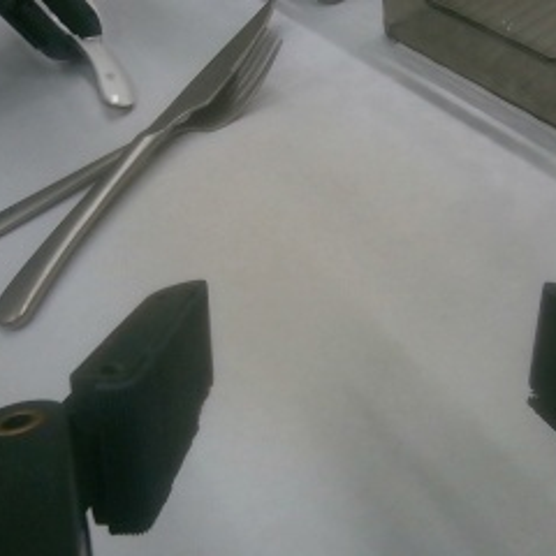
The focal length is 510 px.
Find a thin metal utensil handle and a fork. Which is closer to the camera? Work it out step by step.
Thin metal utensil handle: at (28, 288), depth: about 21.0 cm
Fork: at (205, 98), depth: about 25.4 cm
Comparison: 21.0 < 25.4
Closer: thin metal utensil handle
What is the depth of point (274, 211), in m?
0.224
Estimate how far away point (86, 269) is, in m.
0.218
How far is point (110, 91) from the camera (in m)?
0.285
